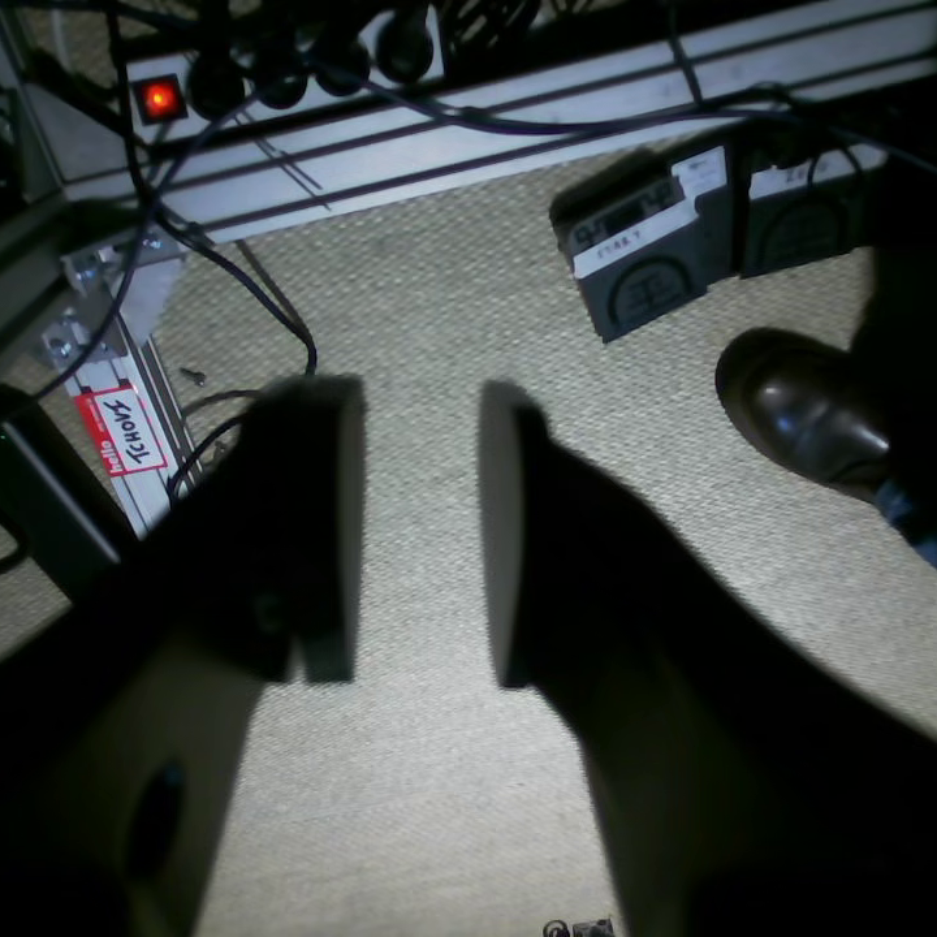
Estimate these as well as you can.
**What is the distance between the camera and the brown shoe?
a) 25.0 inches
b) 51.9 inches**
a

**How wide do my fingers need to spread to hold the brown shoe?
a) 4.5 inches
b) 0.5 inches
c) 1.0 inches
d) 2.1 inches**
a

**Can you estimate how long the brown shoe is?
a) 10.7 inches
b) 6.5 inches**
b

